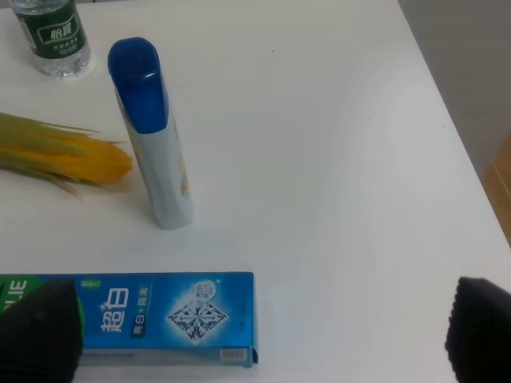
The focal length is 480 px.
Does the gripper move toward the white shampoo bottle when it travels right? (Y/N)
N
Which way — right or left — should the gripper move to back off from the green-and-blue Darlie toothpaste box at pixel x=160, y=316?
right
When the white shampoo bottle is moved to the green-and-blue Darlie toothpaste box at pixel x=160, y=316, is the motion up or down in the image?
down
